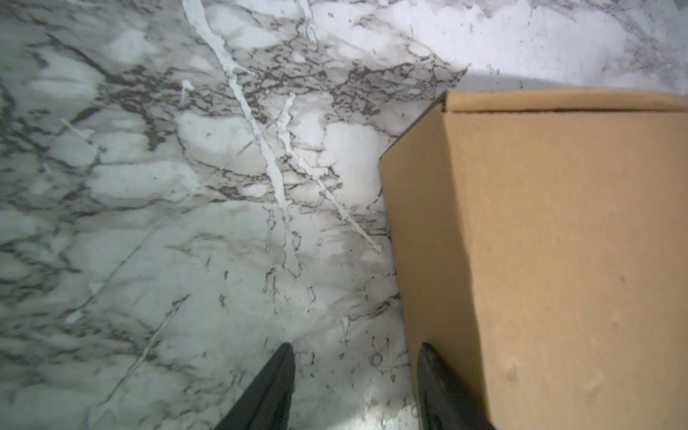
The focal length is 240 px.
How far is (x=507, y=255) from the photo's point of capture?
7.1cm

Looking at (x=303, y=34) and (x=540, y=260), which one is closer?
(x=540, y=260)

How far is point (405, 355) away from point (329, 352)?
1.46 inches

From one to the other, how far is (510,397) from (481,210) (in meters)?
0.049

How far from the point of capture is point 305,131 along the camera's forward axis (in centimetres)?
11.1

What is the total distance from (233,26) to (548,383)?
6.67 inches

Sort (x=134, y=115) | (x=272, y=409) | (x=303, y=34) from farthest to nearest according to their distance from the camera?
(x=303, y=34)
(x=134, y=115)
(x=272, y=409)

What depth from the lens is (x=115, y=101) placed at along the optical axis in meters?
0.090

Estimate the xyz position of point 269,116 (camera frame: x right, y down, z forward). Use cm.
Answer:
(-3.7, -4.3, 10.6)

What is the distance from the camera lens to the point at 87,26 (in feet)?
0.294

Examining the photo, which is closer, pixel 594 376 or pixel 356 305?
pixel 594 376

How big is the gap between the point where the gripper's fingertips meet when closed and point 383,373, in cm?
2.6

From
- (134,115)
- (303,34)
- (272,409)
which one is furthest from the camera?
(303,34)

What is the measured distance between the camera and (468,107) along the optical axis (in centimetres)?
7.3

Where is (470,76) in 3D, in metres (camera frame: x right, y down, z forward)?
(0.070, -0.082, 0.145)

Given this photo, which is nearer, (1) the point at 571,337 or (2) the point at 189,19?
(1) the point at 571,337

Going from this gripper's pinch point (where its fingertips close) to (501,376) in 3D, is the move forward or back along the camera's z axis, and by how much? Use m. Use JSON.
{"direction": "back", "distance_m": 0.028}

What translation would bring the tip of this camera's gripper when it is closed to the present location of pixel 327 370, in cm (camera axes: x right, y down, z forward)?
(-1.1, 0.9, 0.9)

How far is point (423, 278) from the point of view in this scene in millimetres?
90

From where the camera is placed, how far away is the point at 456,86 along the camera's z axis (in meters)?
0.141

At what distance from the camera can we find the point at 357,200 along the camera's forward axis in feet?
0.377

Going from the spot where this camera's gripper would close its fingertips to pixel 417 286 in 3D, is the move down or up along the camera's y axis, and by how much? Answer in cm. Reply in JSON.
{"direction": "up", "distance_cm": 2.7}

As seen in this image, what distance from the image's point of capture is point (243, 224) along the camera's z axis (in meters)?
0.099

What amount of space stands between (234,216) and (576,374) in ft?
0.417

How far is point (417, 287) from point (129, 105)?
0.421 feet

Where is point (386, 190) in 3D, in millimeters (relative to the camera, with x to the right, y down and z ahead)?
(15, -13, 112)

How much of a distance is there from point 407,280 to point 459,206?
0.145 feet
